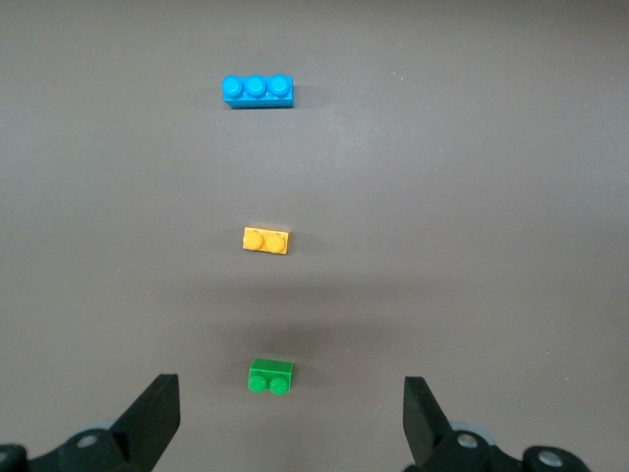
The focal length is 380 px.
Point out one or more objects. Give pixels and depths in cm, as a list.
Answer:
- green two-stud brick [270,377]: 56.3 cm
- yellow block [266,240]: 53.6 cm
- blue three-stud brick [257,90]: 51.5 cm

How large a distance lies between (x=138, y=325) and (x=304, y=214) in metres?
0.315

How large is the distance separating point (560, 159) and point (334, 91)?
351 millimetres

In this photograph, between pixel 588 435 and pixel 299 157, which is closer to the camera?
pixel 299 157

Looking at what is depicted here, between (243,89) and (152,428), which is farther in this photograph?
(243,89)

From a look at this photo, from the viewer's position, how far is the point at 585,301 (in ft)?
1.923

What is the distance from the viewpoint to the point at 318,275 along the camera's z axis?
1.920 feet

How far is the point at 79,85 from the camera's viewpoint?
55.5 cm

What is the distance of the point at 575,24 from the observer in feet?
1.776

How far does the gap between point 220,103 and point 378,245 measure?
315 mm

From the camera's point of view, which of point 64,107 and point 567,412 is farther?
point 567,412

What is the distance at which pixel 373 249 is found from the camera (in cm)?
58.0

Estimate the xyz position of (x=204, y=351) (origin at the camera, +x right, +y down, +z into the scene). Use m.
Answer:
(-0.178, 0.176, 0.600)

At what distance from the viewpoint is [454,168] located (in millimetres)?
566

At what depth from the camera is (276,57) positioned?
0.550m

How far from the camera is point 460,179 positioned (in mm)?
568

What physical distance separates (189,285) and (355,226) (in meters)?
0.271

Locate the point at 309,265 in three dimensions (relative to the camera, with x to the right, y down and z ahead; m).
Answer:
(-0.013, 0.039, 0.584)
